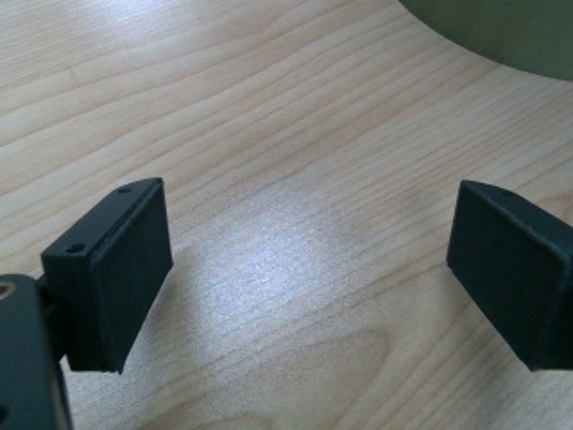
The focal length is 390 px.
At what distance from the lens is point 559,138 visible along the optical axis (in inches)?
5.47

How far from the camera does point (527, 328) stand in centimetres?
7.6

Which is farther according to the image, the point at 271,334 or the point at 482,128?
the point at 482,128

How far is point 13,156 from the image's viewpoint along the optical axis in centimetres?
12.7

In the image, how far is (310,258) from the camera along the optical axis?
113 millimetres

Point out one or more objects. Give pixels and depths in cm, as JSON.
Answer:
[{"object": "bucket", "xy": [554, 34], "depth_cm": 14.0}]

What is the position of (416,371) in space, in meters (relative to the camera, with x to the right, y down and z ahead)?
(0.033, 0.040, 0.100)

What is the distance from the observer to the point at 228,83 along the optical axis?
14.6cm

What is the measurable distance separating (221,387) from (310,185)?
0.065 metres

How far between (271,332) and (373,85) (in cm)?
10.0

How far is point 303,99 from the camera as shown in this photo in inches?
5.64

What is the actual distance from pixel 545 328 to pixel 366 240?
53 mm

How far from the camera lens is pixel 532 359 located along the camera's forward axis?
7.5 centimetres

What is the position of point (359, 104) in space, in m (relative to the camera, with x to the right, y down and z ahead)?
(0.027, -0.041, 0.143)

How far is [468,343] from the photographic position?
0.339ft

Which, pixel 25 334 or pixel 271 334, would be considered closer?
pixel 25 334

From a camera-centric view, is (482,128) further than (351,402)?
Yes

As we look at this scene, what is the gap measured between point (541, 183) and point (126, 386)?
0.140 m
